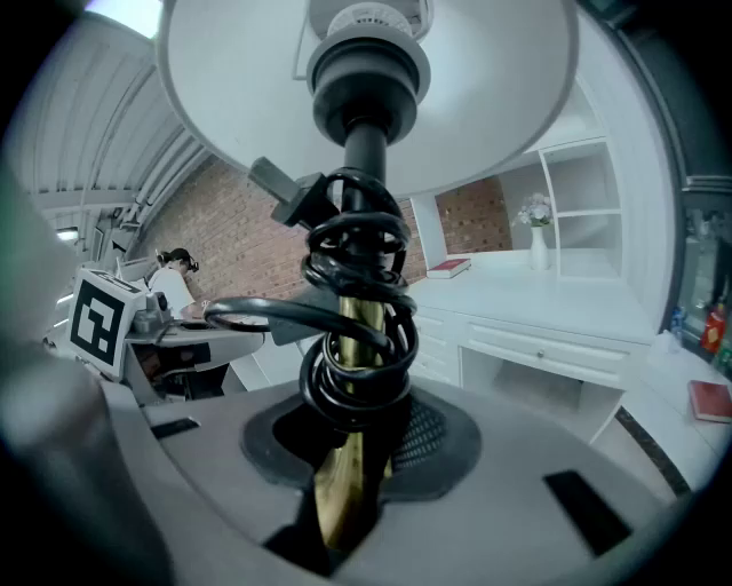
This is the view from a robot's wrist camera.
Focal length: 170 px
What distance separates pixel (262, 282) from the camera (cm)?
Answer: 146.1 centimetres.
Between pixel (471, 346) and pixel (446, 203), what's the distance (cm)?
Answer: 106.2 centimetres or so.
From this vantage point, how far off is pixel (446, 203) (cm)?
Answer: 115.4 centimetres from the camera.
Need depth of pixel (217, 198) from the camera. (in cm)
Answer: Roughly 126.1 centimetres.
depth from camera for pixel (240, 277)
(in cm)
Answer: Depth: 147.1 centimetres.
What's the extra depth of pixel (466, 213) beyond pixel (471, 346) (cm)?
Answer: Depth difference is 59.6 centimetres.
Distance, pixel (466, 213) to pixel (419, 290) (cm)?
Answer: Looks like 80.2 centimetres.
